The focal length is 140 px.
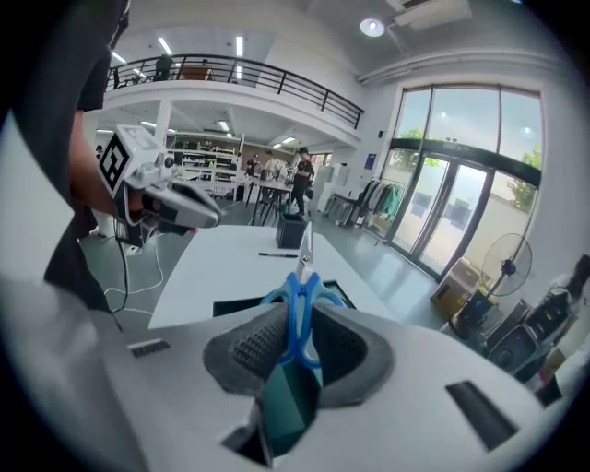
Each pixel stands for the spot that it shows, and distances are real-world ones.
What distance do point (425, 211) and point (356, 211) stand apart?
1.740 meters

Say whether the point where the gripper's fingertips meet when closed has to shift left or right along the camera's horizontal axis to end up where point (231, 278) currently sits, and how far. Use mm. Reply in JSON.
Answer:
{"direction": "left", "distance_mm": 176}

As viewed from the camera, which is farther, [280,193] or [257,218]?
[257,218]

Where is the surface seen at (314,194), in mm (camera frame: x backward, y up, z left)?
(-5100, 1515, -552)

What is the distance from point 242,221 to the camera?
2.489 m

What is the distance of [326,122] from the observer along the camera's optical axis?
305.4cm

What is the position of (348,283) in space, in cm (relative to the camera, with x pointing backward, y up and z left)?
(-45.0, -16.9, -16.4)

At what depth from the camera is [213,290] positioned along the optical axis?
28.9 centimetres

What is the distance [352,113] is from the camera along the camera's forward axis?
339.1 cm

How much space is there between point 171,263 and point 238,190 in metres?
2.942

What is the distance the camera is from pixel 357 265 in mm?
2106

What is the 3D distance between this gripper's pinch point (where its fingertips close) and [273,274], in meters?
0.314

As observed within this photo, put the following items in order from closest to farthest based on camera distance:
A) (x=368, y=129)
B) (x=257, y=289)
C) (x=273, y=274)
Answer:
(x=257, y=289) < (x=273, y=274) < (x=368, y=129)

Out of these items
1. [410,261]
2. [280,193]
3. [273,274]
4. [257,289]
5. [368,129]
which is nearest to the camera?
[257,289]

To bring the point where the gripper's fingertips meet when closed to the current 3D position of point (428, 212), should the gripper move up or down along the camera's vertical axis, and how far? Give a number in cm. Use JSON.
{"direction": "up", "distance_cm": 52.4}

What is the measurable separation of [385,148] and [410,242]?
250.1cm

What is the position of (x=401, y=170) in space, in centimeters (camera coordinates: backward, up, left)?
(-286.2, 161.4, -254.2)

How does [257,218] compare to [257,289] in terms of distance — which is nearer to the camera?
[257,289]

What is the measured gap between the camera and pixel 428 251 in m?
2.355

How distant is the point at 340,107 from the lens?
10.515 ft

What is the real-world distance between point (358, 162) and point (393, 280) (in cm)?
343.0

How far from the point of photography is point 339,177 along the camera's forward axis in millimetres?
4159

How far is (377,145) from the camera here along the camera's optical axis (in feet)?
10.191

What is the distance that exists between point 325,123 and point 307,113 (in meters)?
0.570

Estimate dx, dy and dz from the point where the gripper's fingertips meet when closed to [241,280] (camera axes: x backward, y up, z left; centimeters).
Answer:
(-23.9, -7.1, 15.1)

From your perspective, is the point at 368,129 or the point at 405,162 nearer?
the point at 405,162

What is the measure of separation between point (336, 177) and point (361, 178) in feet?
2.626
